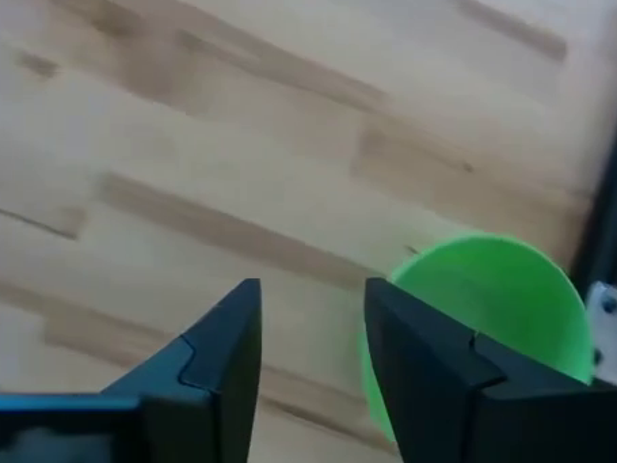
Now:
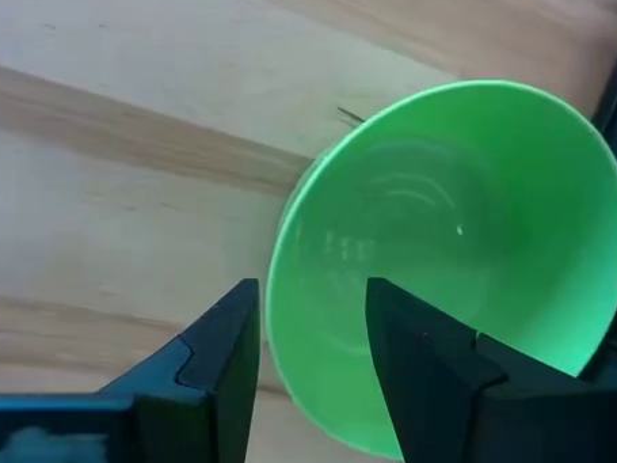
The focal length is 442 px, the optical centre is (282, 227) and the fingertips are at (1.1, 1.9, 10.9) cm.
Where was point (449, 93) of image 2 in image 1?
[473, 240]
